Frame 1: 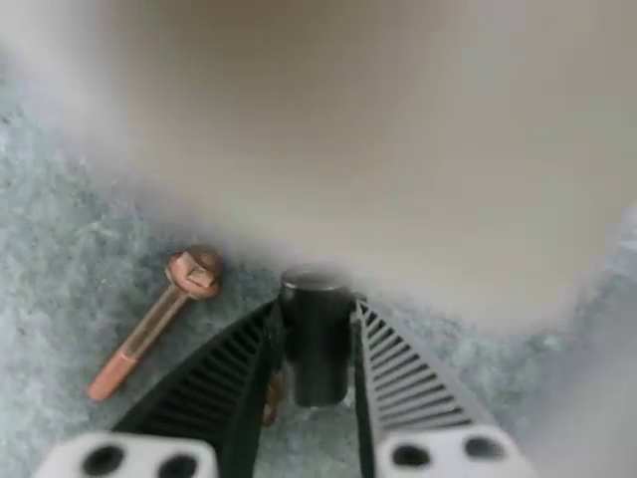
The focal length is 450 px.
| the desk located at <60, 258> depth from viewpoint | 17.0 cm. |
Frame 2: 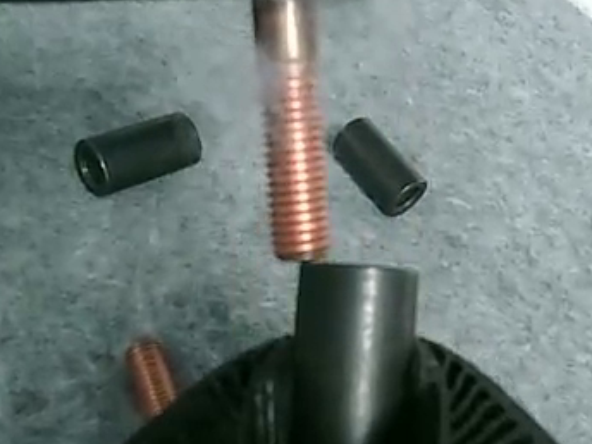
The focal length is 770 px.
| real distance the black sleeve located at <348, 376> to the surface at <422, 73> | 24.4 cm. |
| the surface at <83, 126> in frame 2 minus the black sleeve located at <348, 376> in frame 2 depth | 13.9 cm. |
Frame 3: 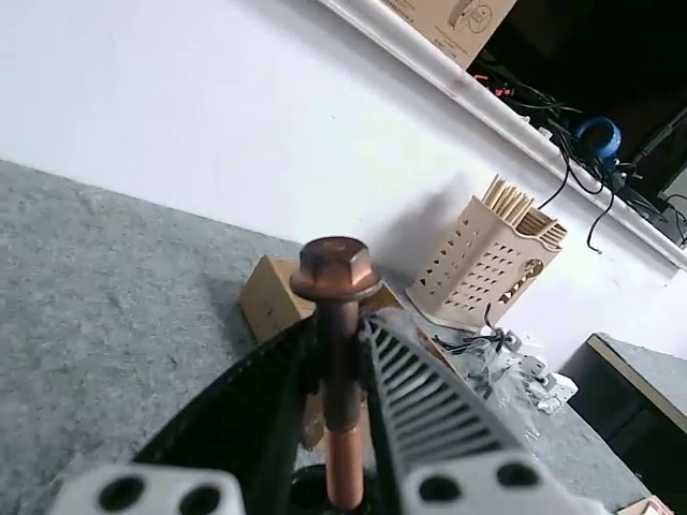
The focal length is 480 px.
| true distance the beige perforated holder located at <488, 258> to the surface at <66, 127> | 46.1 cm. |
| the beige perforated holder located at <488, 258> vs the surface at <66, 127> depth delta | 18.5 cm. |
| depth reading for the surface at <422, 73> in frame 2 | 33.9 cm. |
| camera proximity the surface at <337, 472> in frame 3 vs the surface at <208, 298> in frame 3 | The surface at <337, 472> in frame 3. |
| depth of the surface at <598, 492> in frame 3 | 49.0 cm. |
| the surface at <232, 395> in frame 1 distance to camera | 9.2 cm. |
